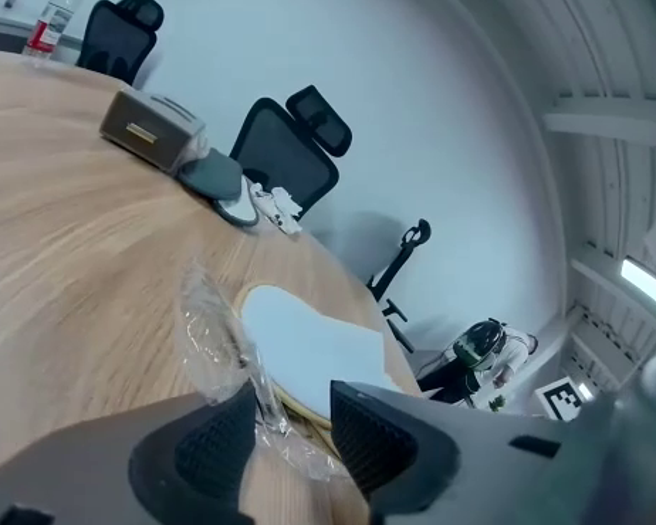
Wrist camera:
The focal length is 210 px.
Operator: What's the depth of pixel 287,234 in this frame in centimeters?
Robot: 49.6cm
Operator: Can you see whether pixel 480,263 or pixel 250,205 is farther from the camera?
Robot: pixel 480,263
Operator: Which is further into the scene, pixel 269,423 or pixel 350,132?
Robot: pixel 350,132
